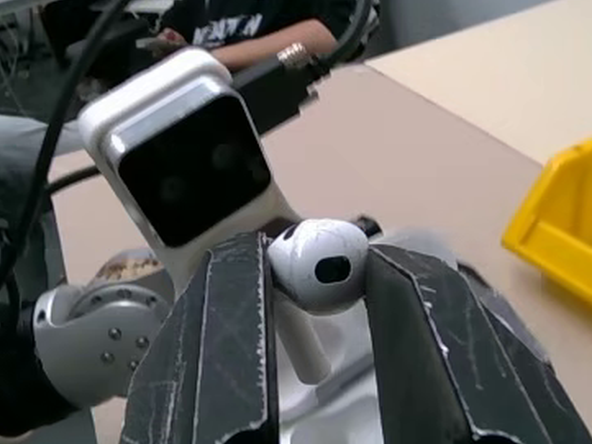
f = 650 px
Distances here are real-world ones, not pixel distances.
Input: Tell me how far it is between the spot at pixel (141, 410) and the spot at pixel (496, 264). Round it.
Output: 40 centimetres
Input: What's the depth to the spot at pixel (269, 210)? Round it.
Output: 21 centimetres
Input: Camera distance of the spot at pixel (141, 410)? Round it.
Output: 6 centimetres
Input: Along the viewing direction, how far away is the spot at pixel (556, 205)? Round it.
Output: 40 centimetres
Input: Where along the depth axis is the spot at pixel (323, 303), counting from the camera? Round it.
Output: 10 centimetres
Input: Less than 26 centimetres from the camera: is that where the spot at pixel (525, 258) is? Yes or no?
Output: no
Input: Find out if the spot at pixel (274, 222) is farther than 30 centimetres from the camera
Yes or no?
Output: no
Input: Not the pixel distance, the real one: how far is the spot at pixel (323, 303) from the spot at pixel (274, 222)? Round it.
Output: 11 centimetres
